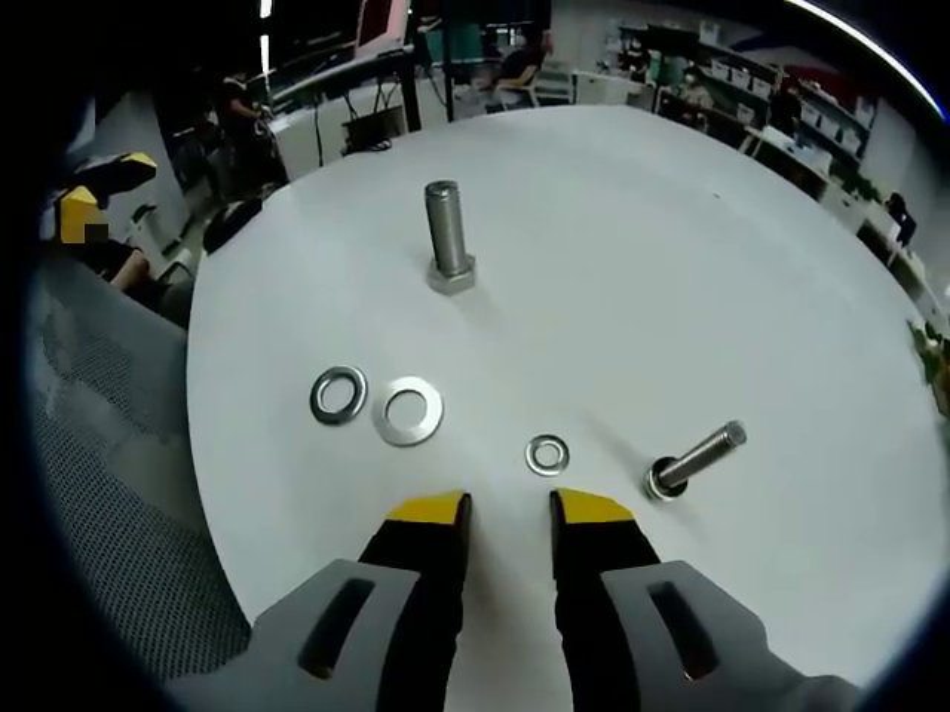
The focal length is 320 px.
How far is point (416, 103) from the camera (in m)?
0.60
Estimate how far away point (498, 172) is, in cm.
31.1
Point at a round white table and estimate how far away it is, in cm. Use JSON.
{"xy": [668, 267], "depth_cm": 20.9}
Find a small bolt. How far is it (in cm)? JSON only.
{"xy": [690, 460], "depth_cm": 9.1}
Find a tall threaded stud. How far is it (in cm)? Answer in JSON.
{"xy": [449, 238], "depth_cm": 16.9}
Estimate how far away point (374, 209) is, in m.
0.28
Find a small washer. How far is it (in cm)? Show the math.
Location: (546, 453)
Opposite edges: (524, 456), (569, 456)
Apparent size = 569 - 524 = 45 px
Real size ≈ 2.0 cm
Depth = focal length × real size / apparent size = 320 × 2.0 / 45 = 14.2 cm
